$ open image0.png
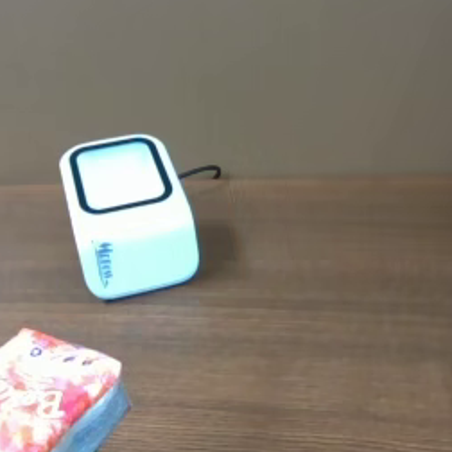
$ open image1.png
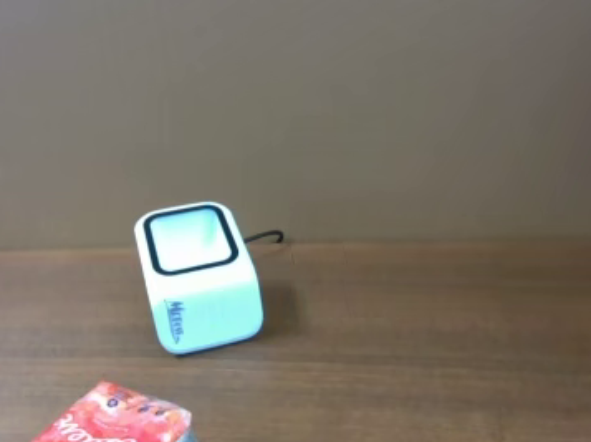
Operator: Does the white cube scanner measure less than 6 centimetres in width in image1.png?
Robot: No
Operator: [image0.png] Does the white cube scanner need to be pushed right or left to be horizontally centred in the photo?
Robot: right
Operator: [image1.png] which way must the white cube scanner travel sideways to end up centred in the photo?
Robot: right
